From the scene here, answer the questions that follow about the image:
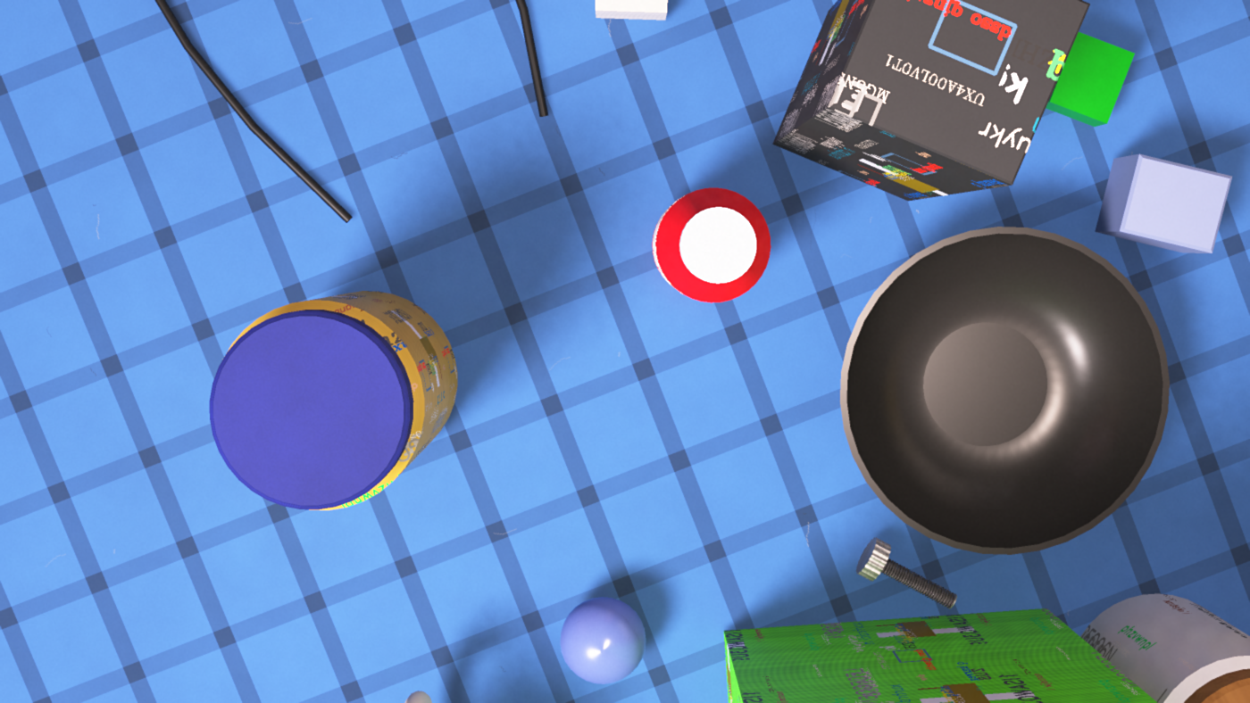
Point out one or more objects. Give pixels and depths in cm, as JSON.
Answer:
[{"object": "ball", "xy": [603, 640], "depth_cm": 71.0}]

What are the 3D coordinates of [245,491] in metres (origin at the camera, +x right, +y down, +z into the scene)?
(-0.179, 0.066, 0.745)

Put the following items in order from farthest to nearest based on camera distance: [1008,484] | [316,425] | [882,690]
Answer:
[1008,484], [882,690], [316,425]

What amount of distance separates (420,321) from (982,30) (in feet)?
0.92

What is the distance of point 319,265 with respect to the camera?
738mm

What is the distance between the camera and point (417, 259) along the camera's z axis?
2.420 feet

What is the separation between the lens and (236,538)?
746mm

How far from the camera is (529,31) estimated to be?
0.73 metres

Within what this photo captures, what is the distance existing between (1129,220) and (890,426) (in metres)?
0.14

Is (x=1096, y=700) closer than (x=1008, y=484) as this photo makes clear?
Yes

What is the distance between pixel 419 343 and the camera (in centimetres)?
64.7

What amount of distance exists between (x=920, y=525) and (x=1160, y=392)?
0.400 feet

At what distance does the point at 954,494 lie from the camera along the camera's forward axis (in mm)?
732

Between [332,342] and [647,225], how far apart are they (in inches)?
7.79

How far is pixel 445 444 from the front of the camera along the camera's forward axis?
74.4 centimetres

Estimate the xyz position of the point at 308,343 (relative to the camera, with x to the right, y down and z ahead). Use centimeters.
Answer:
(-11.9, -0.3, 59.0)

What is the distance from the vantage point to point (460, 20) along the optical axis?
730 mm

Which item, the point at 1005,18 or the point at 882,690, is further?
the point at 882,690
